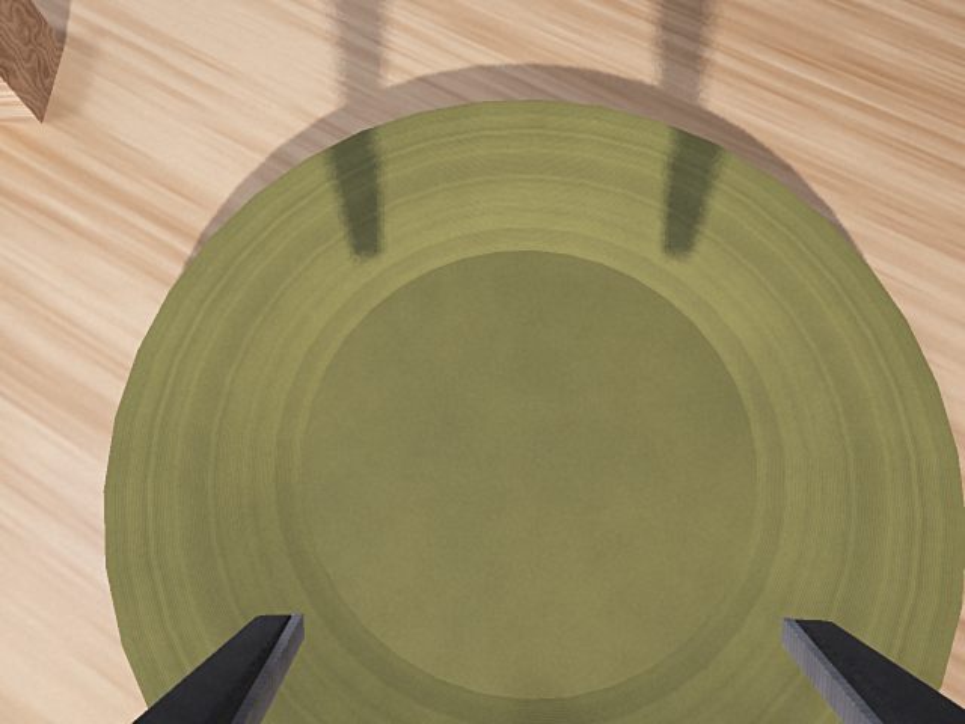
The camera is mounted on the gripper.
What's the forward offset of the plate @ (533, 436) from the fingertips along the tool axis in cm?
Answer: Approx. 9.4 centimetres.
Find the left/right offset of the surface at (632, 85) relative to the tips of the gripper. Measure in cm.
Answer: 4.7 centimetres to the right, roughly.
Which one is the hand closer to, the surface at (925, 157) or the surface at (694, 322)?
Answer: Pretty sure it's the surface at (694, 322).
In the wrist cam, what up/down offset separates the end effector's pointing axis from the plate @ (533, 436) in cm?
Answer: Moving 1.4 centimetres up aligns it.
